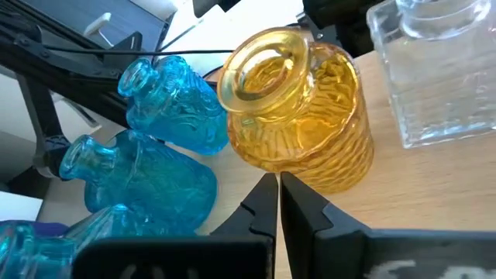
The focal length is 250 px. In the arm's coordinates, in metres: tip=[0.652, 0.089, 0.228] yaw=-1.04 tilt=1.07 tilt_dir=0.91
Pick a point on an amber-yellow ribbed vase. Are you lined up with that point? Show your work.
Amber-yellow ribbed vase: at (298, 116)
Spot straight below the gripper: (334, 223)
Gap right in the picture ~ 0.014 m, after correcting for the viewing angle (in raw pixels, the point is left of the landing spot)
Gap up in the picture ~ 0.031 m
Picture right, in the arm's axes = (cos(yaw), sin(yaw)) = (cos(-1.04), sin(-1.04)) = (0.506, -0.862)
Picture up, in the arm's axes = (-sin(yaw), cos(yaw)) = (0.862, 0.506)
Move = gap right * picture right + gap up * picture up = 0.014 * (0.506, -0.862) + 0.031 * (0.862, 0.506) = (0.034, 0.004) m
Goal = tip + move = (0.652, 0.089) + (0.034, 0.004) = (0.686, 0.093) m
Distance to move = sqrt(0.034**2 + 0.004**2) = 0.034 m
Lined up (within 0.02 m)? 0.034 >= 0.02, so no
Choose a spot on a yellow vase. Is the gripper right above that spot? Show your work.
Yellow vase: at (311, 177)
Spot straight below the gripper: (334, 223)
Gap right in the picture ~ 0.003 m
Gap up in the picture ~ 0.015 m
Picture right, in the arm's axes = (cos(yaw), sin(yaw)) = (cos(-1.04), sin(-1.04)) = (0.506, -0.862)
Picture up, in the arm's axes = (-sin(yaw), cos(yaw)) = (0.862, 0.506)
Move = gap right * picture right + gap up * picture up = 0.003 * (0.506, -0.862) + 0.015 * (0.862, 0.506) = (0.014, 0.005) m
Goal = tip + move = (0.652, 0.089) + (0.014, 0.005) = (0.666, 0.094) m
Distance to move = sqrt(0.014**2 + 0.005**2) = 0.015 m
Lined up (within 0.02 m)? 0.015 < 0.02, so yes
